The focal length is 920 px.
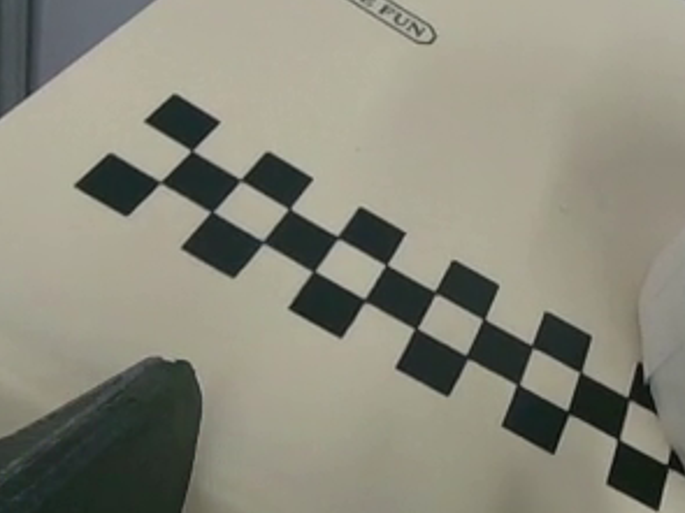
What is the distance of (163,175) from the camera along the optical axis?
0.197 meters

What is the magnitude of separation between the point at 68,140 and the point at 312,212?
0.051 metres

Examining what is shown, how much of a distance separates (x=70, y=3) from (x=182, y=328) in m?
0.447

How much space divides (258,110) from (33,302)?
73mm

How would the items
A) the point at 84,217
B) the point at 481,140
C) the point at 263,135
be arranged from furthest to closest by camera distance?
the point at 481,140 > the point at 263,135 > the point at 84,217

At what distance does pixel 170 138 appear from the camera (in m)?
0.204

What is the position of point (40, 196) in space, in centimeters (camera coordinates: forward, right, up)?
(18.5, -5.7, 1.2)

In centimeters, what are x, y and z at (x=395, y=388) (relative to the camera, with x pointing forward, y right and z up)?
(18.0, 1.1, -2.6)

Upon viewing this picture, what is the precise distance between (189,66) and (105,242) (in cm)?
5.7

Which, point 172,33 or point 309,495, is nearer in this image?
point 309,495

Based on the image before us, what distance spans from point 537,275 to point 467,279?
1.9cm

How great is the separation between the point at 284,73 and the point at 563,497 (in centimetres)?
12.1

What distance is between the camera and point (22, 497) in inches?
3.74

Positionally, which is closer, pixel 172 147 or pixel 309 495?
pixel 309 495

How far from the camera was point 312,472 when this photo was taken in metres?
0.163

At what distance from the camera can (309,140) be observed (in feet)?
0.710

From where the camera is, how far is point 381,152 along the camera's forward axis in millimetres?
221

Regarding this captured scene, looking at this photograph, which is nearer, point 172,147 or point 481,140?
point 172,147

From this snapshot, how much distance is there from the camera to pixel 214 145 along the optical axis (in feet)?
0.678

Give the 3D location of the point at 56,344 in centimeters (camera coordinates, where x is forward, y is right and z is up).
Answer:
(16.5, -4.8, -1.5)

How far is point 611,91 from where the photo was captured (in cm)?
26.3

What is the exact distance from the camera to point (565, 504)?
17.2cm

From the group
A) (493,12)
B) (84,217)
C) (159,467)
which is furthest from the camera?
(493,12)
